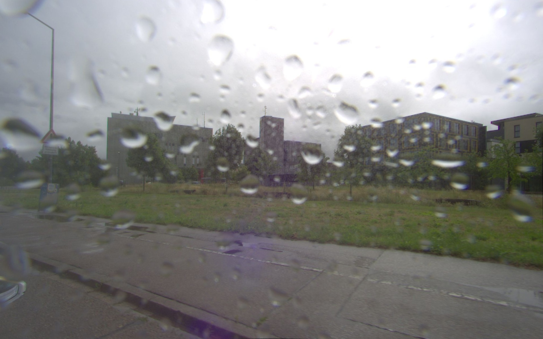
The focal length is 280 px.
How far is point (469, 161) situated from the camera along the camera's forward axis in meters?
44.9

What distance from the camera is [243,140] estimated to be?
90.1 ft

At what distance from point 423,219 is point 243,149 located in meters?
19.1

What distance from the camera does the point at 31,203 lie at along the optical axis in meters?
14.5

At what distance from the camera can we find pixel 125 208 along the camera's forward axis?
1219cm

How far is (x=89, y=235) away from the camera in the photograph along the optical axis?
23.2 ft

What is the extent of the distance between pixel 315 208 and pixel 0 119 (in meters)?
14.6

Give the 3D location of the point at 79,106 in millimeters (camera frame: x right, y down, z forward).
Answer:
(-9297, -3177, 13384)

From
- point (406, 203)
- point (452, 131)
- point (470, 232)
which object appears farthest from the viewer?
point (452, 131)

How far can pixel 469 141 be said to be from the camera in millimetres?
66501

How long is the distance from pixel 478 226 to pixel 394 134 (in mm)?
61194

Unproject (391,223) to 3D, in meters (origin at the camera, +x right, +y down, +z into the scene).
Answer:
(4.06, 1.58, 9.42)

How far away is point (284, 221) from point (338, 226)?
2.20m

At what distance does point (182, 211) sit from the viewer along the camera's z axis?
1228 cm

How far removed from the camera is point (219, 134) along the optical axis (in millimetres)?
26262

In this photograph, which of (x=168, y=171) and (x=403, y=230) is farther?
(x=168, y=171)

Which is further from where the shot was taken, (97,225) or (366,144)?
(366,144)

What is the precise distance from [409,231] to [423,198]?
46.0 feet

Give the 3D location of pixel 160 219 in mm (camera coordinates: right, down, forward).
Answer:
(-3833, 1495, 9544)

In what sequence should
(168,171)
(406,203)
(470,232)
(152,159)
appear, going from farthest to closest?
(168,171)
(152,159)
(406,203)
(470,232)

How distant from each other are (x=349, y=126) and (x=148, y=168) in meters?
23.5

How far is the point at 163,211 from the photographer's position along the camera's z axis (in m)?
11.9

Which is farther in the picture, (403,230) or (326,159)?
(326,159)
